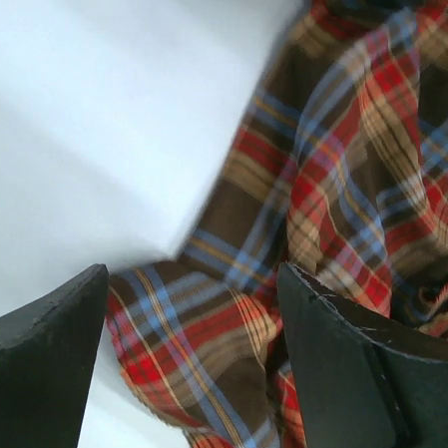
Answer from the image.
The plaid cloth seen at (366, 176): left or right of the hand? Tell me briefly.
Right, as far as I can tell.
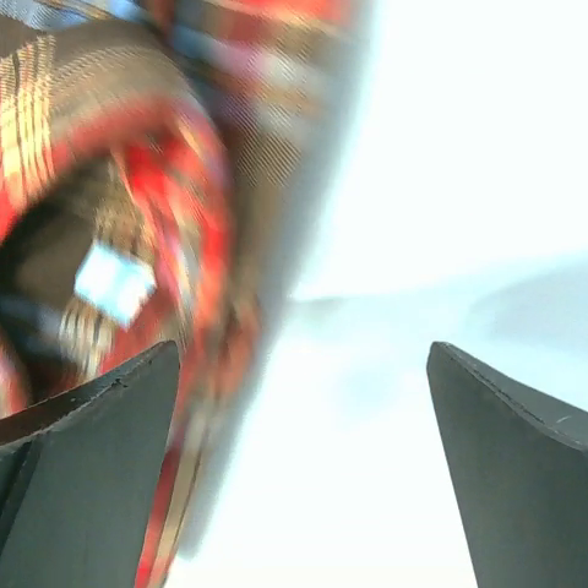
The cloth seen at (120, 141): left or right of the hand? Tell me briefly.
Left, as far as I can tell.
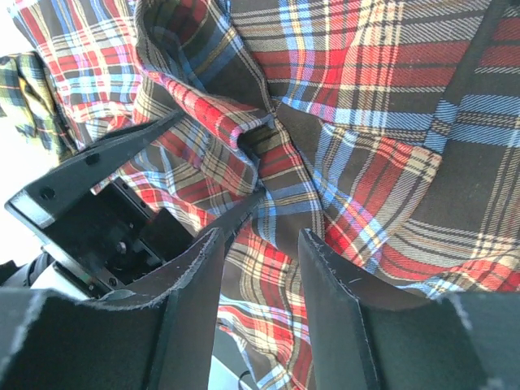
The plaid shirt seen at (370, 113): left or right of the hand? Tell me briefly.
Right, as far as I can tell.
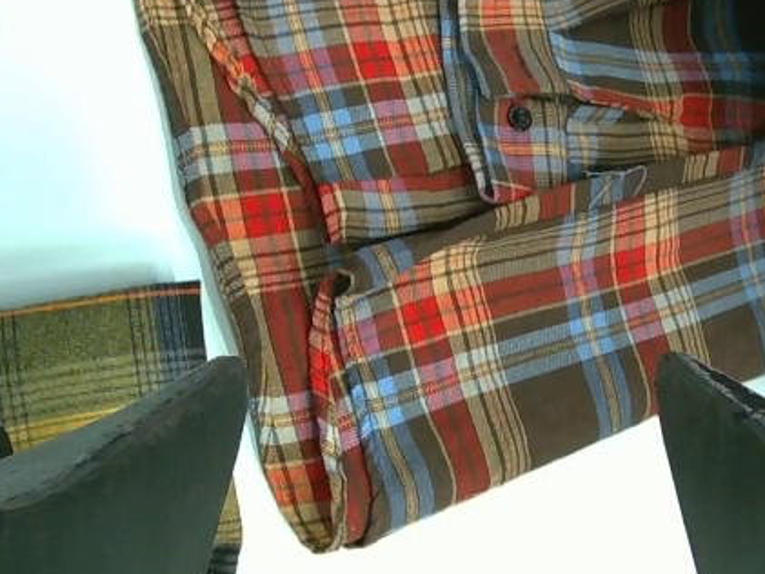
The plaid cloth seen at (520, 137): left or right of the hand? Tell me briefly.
Right, as far as I can tell.
